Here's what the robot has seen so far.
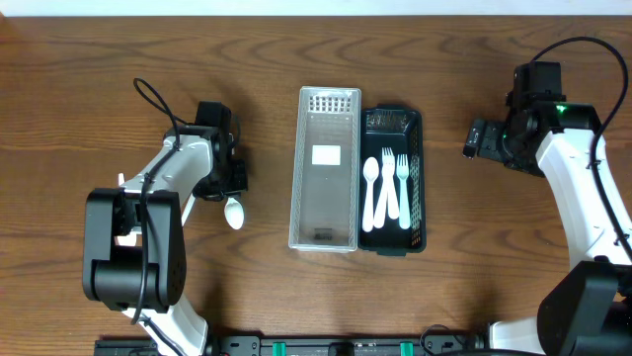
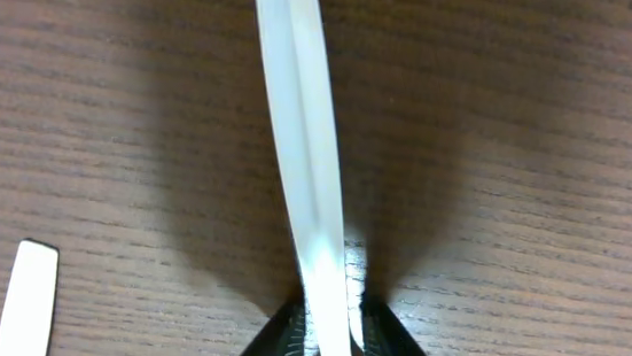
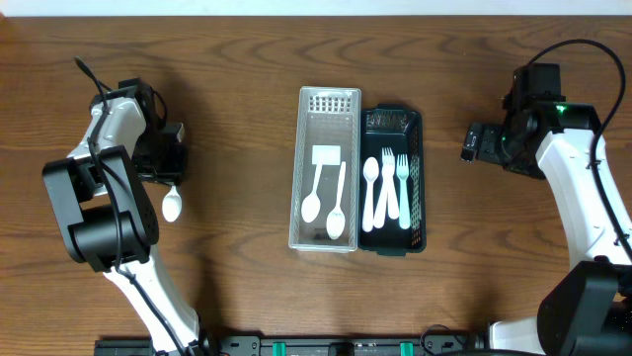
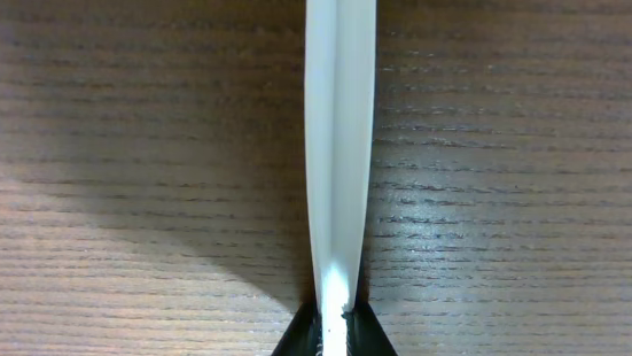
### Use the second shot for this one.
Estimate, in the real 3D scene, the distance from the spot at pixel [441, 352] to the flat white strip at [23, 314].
109 millimetres

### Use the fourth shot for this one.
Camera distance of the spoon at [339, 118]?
65 millimetres

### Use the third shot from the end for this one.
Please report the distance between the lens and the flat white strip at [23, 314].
96 millimetres

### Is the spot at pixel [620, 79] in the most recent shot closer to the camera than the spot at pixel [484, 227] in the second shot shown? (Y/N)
Y

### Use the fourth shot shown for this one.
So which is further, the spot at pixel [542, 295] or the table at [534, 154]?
the spot at pixel [542, 295]

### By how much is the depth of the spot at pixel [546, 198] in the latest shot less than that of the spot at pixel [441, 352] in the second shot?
24 millimetres

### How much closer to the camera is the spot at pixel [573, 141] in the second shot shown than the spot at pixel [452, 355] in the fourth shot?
29 millimetres

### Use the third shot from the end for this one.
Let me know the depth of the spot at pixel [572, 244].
84 millimetres

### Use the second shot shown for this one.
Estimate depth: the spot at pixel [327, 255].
82 millimetres

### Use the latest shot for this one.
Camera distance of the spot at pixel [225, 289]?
90 millimetres

